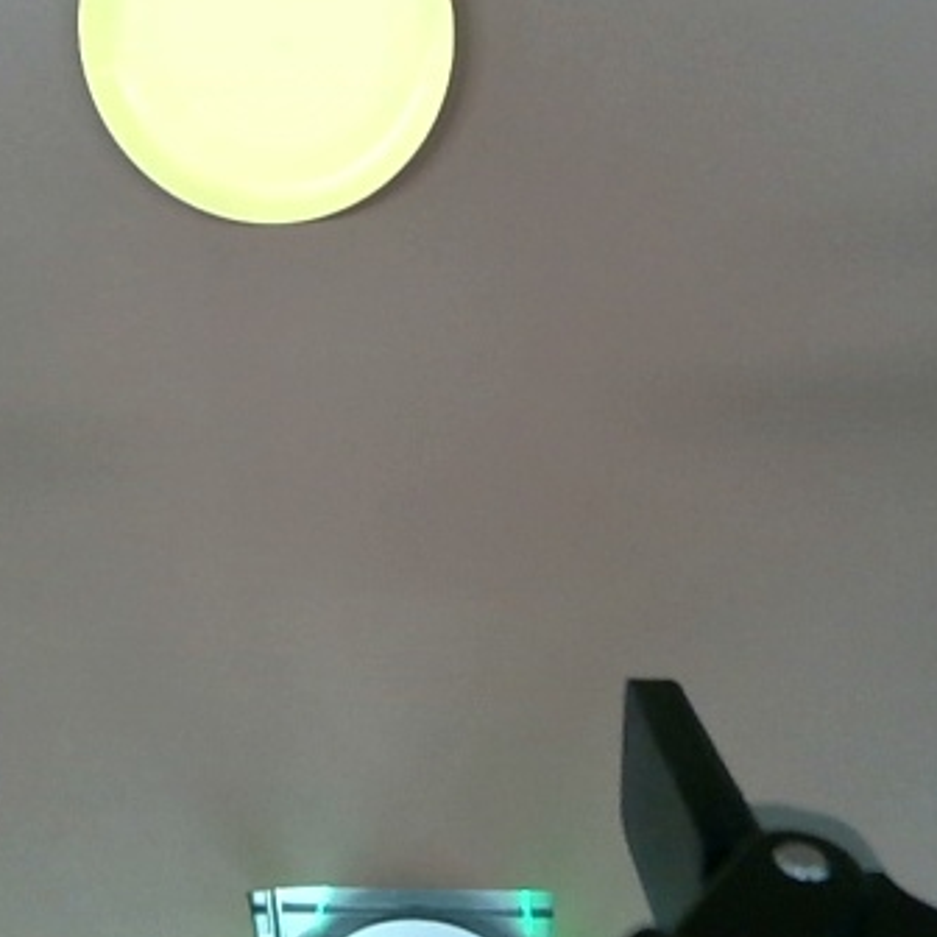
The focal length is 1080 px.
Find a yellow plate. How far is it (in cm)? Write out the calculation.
Pixel: (266, 23)
Edges: (79, 29), (453, 29)
Apparent size = 453 − 79 = 374 px
Real size ≈ 18.6 cm
Depth = focal length × real size ÷ apparent size = 1080 × 18.6 ÷ 374 = 53.7 cm
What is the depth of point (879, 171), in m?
0.539
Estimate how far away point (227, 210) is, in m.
0.561
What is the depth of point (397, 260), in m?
0.573
